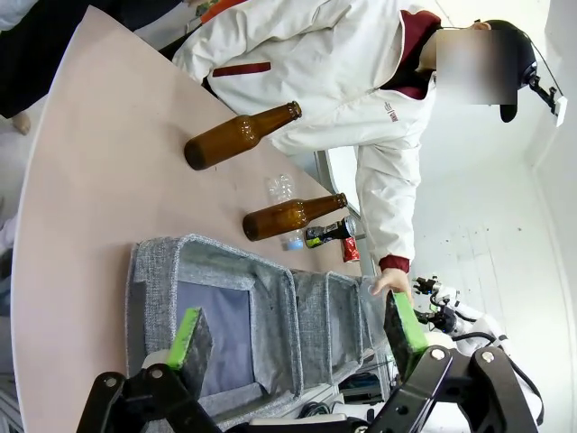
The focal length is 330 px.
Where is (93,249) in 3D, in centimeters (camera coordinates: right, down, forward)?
(-21.2, 3.0, 31.0)

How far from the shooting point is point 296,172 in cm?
92.1

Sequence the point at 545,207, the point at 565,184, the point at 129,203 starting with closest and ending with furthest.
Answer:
1. the point at 129,203
2. the point at 565,184
3. the point at 545,207

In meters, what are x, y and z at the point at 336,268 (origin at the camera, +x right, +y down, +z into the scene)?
(0.149, 0.146, 1.007)

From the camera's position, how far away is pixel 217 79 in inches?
26.17

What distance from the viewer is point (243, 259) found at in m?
0.445

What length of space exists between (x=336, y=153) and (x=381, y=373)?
1401 millimetres

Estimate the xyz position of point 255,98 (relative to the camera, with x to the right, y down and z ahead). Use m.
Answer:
(-0.074, -0.271, 0.684)

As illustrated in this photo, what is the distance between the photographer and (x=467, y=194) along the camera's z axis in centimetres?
336.6

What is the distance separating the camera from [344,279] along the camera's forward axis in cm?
72.7

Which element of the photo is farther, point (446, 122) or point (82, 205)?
point (446, 122)

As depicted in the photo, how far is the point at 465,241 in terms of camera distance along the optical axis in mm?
3257

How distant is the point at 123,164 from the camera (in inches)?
14.76

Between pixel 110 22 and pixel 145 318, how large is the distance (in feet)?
1.419

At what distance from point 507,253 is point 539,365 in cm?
129.7

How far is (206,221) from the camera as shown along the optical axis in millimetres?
503

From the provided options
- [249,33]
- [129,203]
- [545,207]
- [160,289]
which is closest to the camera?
[160,289]

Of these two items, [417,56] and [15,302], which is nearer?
[15,302]

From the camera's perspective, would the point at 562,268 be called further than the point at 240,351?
Yes

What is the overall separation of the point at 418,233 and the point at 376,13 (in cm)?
334.5

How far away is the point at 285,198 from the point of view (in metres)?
0.790

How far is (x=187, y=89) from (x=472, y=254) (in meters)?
3.486

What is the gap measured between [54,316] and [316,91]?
63.9 cm
